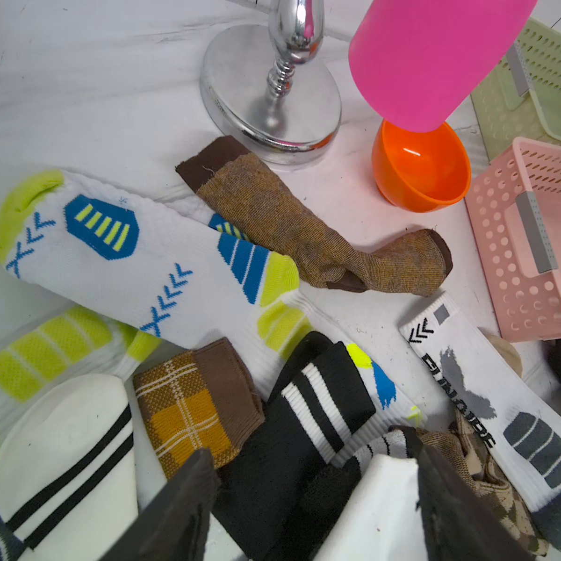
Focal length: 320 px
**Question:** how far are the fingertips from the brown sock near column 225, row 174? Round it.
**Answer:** 21 cm.

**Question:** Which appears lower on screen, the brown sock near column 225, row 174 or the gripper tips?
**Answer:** The gripper tips.

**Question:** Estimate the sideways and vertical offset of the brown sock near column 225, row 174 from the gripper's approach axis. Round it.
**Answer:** 6 cm to the left / 5 cm up.

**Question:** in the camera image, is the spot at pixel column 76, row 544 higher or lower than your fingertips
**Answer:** Lower.

